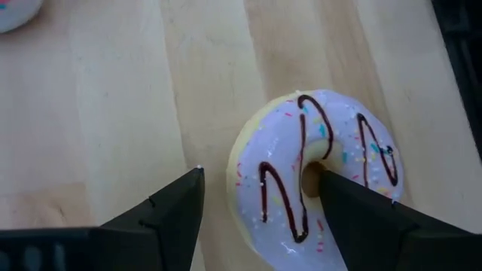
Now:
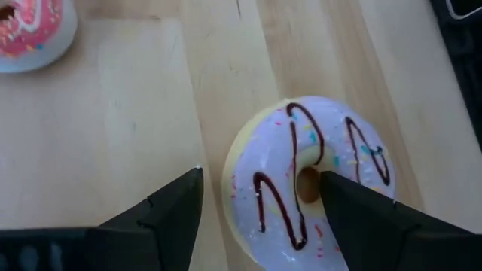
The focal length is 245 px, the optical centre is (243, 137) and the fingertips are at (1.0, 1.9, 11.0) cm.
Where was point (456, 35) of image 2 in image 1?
[451, 14]
